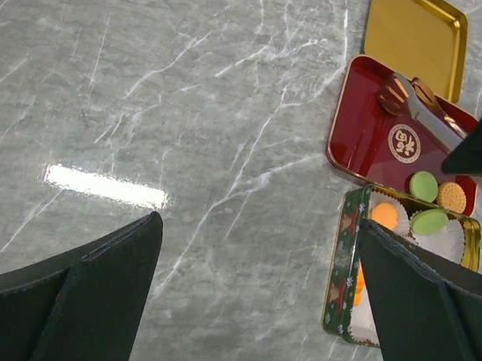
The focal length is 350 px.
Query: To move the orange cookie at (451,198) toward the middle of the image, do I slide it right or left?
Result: left
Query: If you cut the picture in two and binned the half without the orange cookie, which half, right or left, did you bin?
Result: left
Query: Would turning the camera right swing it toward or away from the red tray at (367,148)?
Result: toward
